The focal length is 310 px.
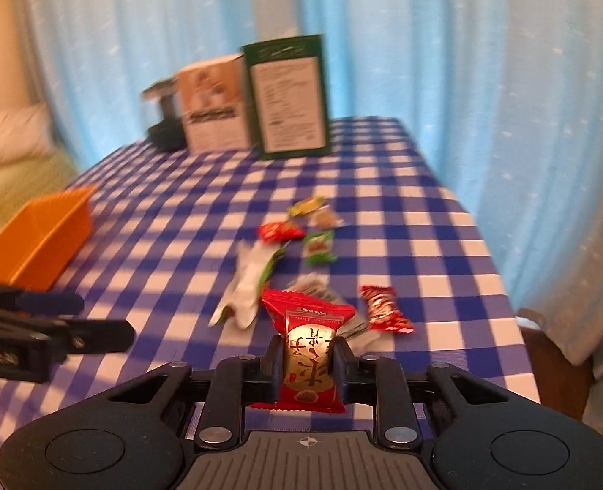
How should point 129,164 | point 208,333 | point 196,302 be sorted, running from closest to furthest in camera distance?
point 208,333, point 196,302, point 129,164

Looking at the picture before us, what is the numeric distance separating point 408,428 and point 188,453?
0.149ft

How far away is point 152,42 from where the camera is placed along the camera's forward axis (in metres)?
0.80

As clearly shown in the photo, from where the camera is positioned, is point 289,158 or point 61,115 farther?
point 61,115

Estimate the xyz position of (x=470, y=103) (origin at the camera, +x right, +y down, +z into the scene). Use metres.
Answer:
(0.398, -0.347, 0.625)

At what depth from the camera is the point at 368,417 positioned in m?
0.18

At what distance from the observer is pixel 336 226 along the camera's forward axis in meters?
0.35

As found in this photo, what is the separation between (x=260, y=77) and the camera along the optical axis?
439mm

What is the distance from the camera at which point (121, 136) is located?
3.705 ft

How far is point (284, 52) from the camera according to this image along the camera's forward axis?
0.41m

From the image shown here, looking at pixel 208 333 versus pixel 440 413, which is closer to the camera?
pixel 440 413

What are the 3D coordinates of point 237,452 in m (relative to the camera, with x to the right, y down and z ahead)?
(-0.012, 0.039, 0.049)

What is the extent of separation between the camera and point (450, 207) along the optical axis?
1.189ft

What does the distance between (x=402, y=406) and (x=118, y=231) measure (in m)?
0.46

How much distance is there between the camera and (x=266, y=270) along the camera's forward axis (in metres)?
0.28

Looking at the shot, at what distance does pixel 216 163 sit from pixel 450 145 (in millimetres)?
575

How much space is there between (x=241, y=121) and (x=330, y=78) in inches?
12.30

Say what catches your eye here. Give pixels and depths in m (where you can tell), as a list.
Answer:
- small red candy [385, 308]: 0.232 m
- cushion [9, 141]
